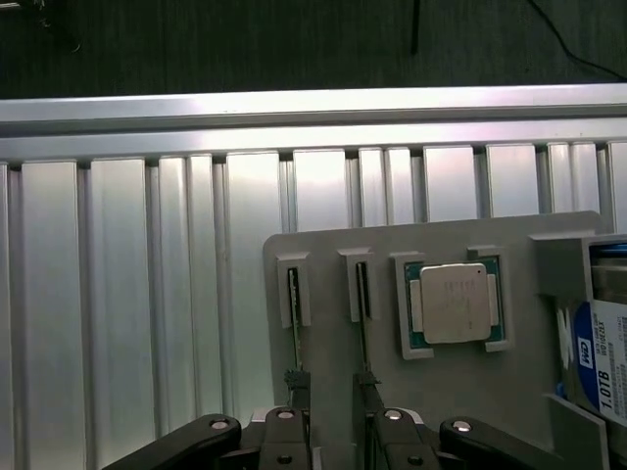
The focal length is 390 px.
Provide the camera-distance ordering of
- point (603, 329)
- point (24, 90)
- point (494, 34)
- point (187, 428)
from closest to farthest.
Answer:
point (187, 428), point (603, 329), point (24, 90), point (494, 34)

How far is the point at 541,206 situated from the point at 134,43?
116.8 centimetres

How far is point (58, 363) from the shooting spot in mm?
221

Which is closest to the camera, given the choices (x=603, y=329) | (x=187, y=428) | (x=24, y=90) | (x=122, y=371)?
(x=187, y=428)

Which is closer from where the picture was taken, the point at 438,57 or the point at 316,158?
the point at 316,158

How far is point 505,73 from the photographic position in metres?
1.14

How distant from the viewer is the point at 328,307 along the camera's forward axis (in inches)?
8.75

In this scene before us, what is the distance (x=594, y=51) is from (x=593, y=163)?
1261 millimetres

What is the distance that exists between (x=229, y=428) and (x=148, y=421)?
15.4 cm

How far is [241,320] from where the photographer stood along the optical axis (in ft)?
0.74

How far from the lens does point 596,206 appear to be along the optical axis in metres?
0.24

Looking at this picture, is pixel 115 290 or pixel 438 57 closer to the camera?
pixel 115 290

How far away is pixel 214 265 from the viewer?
228mm

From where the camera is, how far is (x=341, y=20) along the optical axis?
1109 millimetres

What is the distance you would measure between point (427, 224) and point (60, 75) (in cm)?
120.3

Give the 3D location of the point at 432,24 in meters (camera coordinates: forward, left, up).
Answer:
(1.129, -0.354, 0.635)

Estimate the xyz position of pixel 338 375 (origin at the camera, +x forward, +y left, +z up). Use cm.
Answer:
(22.1, -1.5, -7.8)

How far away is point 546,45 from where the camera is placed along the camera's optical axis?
1.15m

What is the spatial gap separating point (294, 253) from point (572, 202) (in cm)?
17.7

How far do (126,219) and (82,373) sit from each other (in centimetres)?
9.3

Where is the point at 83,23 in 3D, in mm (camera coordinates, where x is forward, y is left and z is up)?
(1062, 637, 604)

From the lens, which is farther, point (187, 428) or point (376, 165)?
point (376, 165)

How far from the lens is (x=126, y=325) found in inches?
8.81
